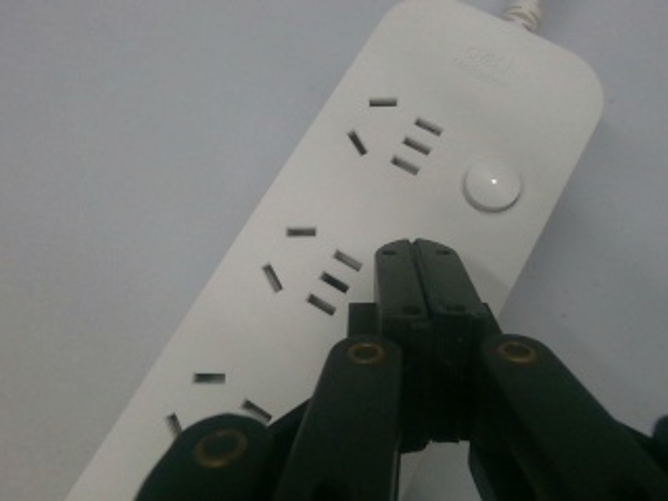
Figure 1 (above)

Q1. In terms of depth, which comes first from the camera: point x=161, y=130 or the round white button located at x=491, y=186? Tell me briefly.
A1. the round white button located at x=491, y=186

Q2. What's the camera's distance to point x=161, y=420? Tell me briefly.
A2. 0.110 metres or so.

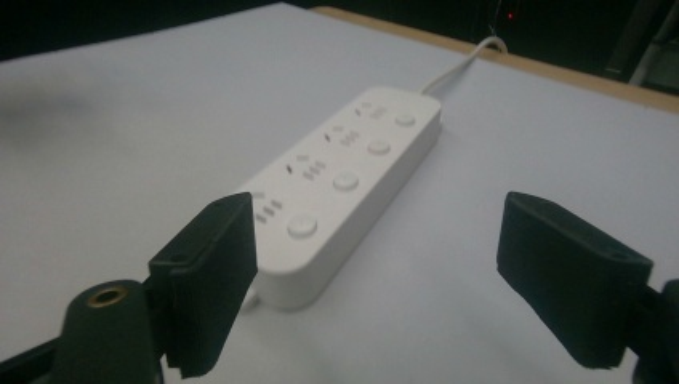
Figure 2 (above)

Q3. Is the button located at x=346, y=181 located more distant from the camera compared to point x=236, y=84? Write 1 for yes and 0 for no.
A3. 0

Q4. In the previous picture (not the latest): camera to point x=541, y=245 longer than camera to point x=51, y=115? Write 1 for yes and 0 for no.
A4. 0

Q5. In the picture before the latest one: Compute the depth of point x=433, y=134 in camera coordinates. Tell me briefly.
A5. That's 0.119 metres.

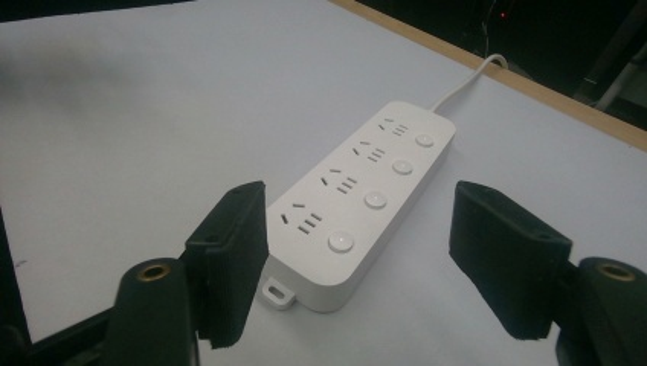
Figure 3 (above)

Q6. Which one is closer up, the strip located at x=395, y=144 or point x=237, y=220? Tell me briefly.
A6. Point x=237, y=220.

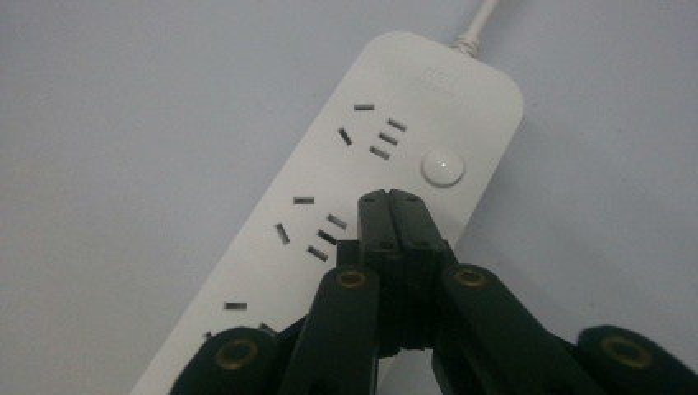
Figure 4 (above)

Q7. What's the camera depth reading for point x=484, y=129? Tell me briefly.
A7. Approximately 0.129 metres.

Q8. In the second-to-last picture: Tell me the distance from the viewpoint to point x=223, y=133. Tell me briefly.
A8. Estimated at 0.306 metres.

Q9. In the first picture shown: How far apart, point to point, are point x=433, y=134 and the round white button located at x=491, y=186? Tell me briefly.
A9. I get 0.021 metres.

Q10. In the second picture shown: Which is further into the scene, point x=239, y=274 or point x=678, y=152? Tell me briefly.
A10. I think point x=678, y=152.

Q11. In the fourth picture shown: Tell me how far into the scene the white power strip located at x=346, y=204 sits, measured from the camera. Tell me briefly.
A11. Looks like 0.125 metres.

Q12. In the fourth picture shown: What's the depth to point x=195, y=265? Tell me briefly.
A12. Close to 0.154 metres.

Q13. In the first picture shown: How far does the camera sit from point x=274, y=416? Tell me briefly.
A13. That's 0.107 metres.

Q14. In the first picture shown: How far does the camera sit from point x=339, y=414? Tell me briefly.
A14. It's about 0.057 metres away.

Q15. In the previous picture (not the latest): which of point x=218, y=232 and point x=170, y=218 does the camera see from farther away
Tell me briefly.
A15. My answer is point x=170, y=218.

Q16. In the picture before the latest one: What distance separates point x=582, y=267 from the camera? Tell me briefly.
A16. That's 0.065 metres.

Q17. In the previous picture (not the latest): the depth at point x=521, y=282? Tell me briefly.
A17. 0.073 metres, roughly.

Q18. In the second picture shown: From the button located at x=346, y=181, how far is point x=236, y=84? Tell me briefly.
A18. Approximately 0.251 metres.

